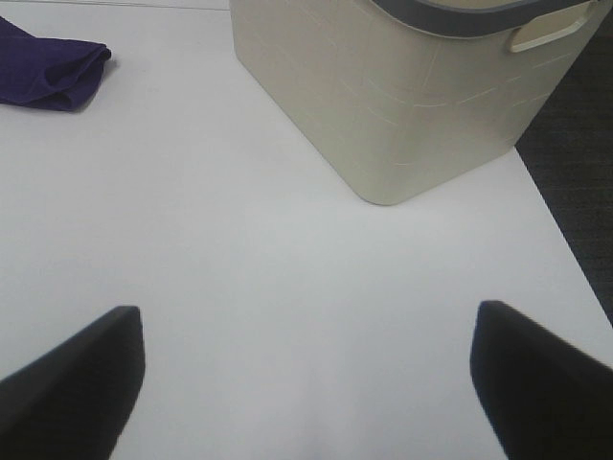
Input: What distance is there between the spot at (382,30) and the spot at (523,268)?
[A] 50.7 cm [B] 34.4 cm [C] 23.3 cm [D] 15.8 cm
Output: C
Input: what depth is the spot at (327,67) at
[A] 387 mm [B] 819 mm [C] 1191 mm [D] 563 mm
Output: A
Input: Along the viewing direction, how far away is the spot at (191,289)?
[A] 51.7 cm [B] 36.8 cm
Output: B
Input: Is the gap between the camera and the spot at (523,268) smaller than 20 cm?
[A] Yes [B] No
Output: B
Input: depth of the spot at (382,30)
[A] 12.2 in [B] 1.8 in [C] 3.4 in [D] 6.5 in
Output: A
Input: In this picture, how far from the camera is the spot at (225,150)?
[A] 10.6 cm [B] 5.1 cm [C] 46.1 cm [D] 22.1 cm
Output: C
